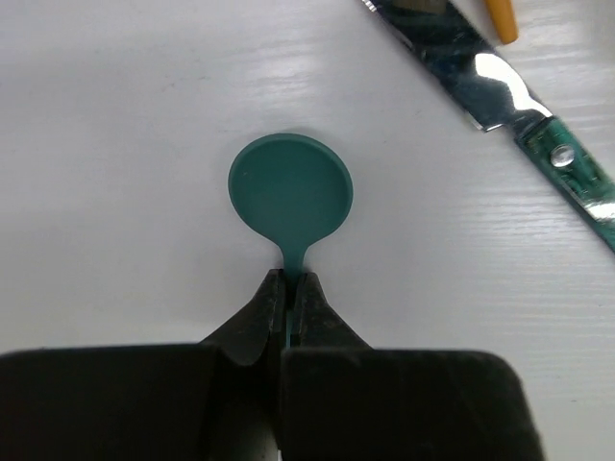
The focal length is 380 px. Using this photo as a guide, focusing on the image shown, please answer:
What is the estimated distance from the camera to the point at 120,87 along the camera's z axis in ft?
0.422

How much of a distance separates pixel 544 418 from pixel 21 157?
0.241 m

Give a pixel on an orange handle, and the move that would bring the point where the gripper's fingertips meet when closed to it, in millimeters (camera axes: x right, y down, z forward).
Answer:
(502,17), offset (60, -78, -45)

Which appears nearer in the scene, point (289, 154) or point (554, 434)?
point (289, 154)

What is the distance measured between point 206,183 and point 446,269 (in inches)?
3.74

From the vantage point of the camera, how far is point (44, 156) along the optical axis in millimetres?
142

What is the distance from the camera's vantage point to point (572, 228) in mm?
129

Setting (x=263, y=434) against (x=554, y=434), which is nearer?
(x=263, y=434)

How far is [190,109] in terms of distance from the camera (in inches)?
5.07

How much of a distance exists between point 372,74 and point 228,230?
2.98 inches

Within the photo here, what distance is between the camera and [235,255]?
149 mm

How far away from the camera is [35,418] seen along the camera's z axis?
3.0 centimetres

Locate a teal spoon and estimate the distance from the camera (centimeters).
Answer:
(290, 187), 12.7 centimeters

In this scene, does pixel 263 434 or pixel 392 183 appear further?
pixel 392 183

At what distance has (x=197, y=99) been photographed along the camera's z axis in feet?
0.417

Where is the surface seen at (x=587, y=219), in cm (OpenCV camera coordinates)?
(9.2, -0.5, 12.4)

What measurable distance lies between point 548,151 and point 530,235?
0.031 m

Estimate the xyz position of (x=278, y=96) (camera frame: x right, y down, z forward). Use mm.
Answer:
(-11, -46, 124)

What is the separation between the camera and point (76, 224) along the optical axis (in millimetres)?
152

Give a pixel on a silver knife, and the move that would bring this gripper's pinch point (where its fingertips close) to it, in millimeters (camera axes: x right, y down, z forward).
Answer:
(480, 78), offset (57, -64, -37)
